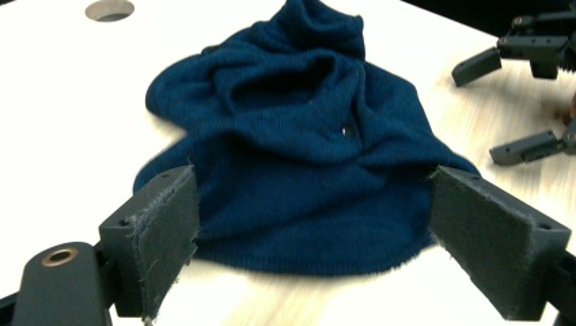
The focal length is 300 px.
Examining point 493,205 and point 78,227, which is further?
point 78,227

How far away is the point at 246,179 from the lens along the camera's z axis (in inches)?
6.82

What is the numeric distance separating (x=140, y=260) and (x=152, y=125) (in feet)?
0.631

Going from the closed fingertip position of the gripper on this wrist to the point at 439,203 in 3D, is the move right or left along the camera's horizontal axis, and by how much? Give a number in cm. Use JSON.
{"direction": "right", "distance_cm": 3.8}

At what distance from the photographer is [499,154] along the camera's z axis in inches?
8.87

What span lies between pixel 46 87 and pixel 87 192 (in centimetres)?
11.9

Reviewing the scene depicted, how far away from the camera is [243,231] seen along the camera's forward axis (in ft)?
0.562

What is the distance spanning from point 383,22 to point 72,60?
0.336m

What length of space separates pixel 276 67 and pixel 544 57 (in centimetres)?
22.9

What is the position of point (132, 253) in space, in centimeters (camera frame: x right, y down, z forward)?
(-3.5, 2.0, 6.5)

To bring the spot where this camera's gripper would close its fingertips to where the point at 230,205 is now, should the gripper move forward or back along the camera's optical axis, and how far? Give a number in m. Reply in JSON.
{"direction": "forward", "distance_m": 0.056}

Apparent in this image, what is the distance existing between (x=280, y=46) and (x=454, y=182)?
191mm

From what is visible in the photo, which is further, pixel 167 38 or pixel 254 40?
pixel 167 38

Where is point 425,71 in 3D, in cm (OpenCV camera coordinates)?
(14.5, -9.7, 31.0)

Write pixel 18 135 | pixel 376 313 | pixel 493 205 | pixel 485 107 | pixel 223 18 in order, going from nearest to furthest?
pixel 493 205, pixel 376 313, pixel 18 135, pixel 485 107, pixel 223 18

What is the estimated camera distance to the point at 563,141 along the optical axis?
208 millimetres

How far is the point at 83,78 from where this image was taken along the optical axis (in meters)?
0.258

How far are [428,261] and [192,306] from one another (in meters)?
0.151

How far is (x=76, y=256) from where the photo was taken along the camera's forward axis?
0.204 feet

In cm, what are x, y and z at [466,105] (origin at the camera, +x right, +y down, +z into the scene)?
(17.4, -5.7, 28.6)

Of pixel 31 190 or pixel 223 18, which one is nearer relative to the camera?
pixel 31 190

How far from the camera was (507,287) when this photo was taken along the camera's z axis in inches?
2.76

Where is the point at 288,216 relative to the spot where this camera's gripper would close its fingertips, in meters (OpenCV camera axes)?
(-0.009, 0.024, 0.063)

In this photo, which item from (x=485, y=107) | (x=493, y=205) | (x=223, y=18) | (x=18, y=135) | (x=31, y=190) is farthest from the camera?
(x=223, y=18)

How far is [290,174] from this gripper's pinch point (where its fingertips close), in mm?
65

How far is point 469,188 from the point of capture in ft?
0.264

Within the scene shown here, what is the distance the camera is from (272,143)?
16.5 centimetres
